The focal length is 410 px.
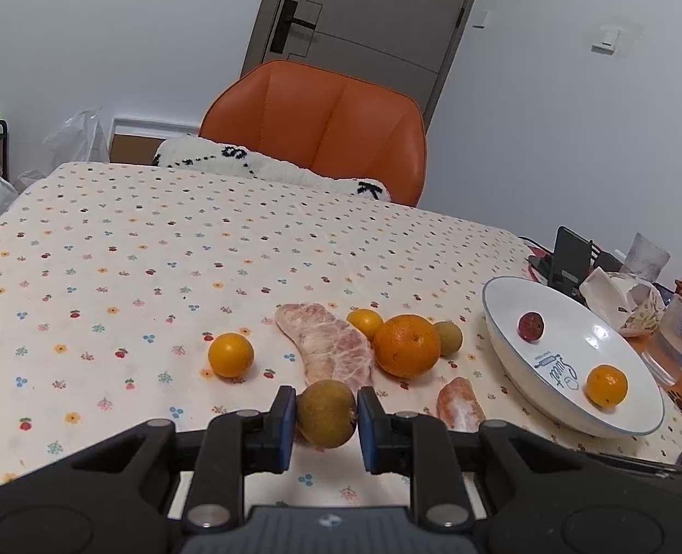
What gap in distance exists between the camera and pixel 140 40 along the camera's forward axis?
126.5 centimetres

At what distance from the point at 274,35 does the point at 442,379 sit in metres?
1.579

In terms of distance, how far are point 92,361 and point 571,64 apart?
4.754 feet

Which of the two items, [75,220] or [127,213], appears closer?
[75,220]

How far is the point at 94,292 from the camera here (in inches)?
9.36

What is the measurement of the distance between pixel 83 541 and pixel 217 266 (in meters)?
0.282

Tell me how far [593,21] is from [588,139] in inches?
17.06

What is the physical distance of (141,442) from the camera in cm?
8.3

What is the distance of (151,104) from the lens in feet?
4.687

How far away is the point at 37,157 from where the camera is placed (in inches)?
52.93

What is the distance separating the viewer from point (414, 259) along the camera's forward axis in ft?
1.448

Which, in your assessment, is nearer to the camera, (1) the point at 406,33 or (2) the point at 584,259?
(2) the point at 584,259

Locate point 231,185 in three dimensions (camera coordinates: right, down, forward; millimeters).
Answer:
(-132, -112, 473)

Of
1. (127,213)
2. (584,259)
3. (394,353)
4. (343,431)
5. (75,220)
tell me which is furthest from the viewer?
(584,259)

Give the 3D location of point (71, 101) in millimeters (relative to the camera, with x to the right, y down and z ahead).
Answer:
(-1092, -738, 1289)

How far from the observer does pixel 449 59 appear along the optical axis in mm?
1651

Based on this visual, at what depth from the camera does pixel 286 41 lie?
144.0cm

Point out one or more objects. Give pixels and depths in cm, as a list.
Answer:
- round brown-green fruit (326, 409): 13.9 cm
- orange chair (327, 121): 84.2 cm
